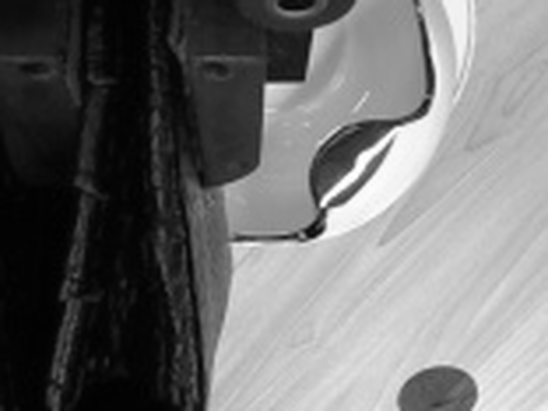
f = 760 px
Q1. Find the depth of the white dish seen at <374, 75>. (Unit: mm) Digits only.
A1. 273

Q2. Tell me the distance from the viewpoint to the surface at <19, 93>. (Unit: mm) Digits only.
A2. 80

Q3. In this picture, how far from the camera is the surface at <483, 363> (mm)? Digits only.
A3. 469

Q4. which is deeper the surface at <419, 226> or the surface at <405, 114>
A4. surface at <419, 226>

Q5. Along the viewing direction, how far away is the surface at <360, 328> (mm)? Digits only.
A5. 453

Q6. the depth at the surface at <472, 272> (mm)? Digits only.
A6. 438

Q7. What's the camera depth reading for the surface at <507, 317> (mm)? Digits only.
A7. 454

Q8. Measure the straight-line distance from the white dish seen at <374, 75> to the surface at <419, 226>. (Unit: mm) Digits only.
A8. 166

